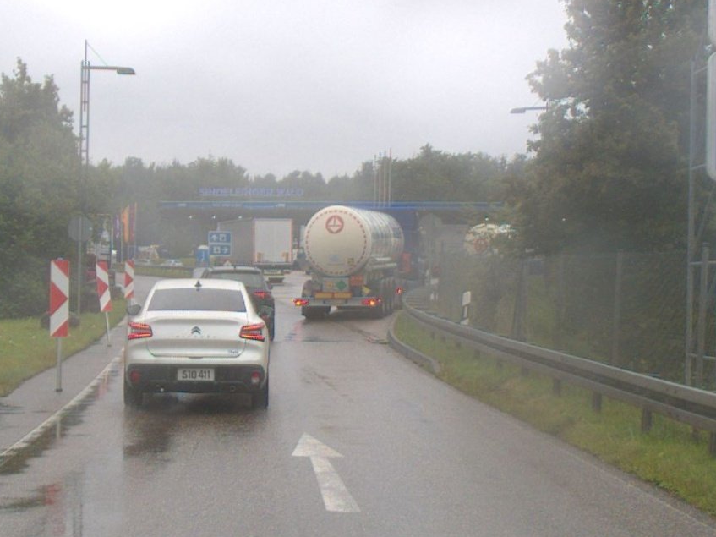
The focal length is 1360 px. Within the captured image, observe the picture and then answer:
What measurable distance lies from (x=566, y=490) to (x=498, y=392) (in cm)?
843

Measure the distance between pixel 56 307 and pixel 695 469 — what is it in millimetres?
9804

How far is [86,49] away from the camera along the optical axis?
59.5 feet

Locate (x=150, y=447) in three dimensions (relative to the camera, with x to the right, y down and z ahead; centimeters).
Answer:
(-234, 193, 1524)

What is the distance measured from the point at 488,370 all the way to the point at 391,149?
66.7 ft

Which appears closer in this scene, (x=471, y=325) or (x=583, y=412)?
(x=583, y=412)

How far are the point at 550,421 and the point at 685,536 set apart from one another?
7010mm

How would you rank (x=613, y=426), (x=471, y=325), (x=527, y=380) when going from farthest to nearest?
(x=471, y=325)
(x=527, y=380)
(x=613, y=426)

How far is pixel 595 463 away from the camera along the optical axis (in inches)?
487

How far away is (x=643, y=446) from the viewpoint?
12.8 meters

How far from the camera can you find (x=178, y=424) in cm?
1537

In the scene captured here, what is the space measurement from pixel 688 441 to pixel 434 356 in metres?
10.6

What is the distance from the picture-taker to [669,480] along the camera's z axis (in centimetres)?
1119

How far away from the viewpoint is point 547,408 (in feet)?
54.5

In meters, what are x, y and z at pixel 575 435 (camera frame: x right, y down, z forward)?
(2.27, 1.67, 14.47)

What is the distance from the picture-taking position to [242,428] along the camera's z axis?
49.6 ft

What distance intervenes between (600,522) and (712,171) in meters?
6.09

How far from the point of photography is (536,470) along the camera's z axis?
11.7m

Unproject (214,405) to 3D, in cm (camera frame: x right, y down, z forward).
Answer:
(-163, 148, 1542)

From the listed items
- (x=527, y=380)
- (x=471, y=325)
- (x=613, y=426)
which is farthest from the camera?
(x=471, y=325)

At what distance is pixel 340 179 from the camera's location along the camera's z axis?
40.8 meters

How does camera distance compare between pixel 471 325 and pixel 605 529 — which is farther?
pixel 471 325
